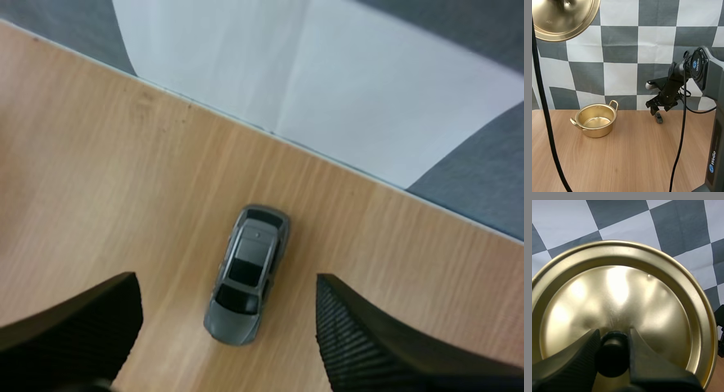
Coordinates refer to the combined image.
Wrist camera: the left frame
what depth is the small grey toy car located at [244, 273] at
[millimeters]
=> 140 mm
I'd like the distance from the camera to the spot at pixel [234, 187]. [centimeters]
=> 16.6 cm
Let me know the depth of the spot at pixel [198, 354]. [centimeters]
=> 15.9 cm
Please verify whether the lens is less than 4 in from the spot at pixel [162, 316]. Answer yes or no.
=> no
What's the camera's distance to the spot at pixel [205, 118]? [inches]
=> 6.6 in
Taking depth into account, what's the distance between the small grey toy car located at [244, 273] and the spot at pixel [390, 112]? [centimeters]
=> 9.1 cm
